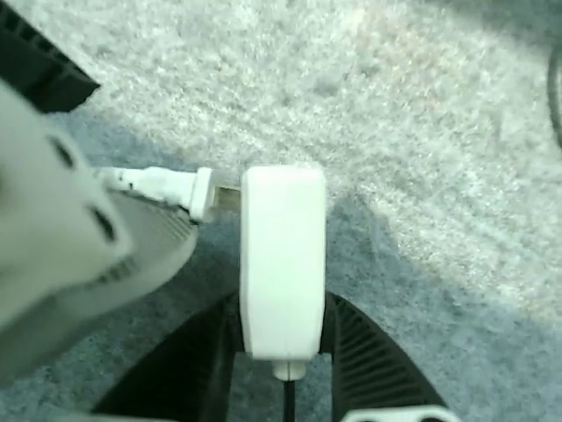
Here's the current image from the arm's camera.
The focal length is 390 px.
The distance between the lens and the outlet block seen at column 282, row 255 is 0.105 metres.
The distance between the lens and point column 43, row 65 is 0.091 metres.
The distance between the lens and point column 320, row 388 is 0.167 metres.
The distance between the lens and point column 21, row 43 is 0.082 metres.
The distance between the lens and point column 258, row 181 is 0.106 metres.
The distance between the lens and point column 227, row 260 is 0.166 metres.
